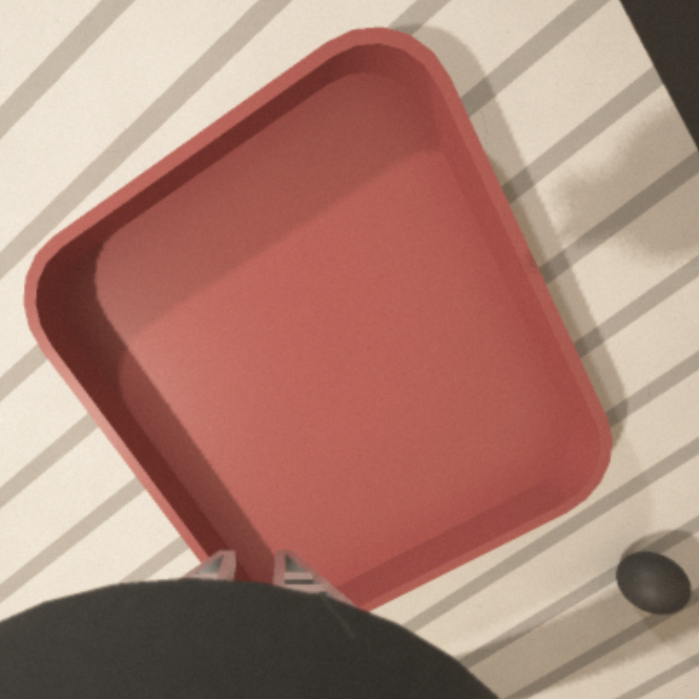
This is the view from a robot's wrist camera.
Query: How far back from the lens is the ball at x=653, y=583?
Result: 0.315 m
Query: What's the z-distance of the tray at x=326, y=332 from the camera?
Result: 0.300 m
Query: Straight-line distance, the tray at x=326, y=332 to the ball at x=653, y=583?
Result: 0.284 m
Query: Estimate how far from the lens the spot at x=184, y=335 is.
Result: 0.289 m
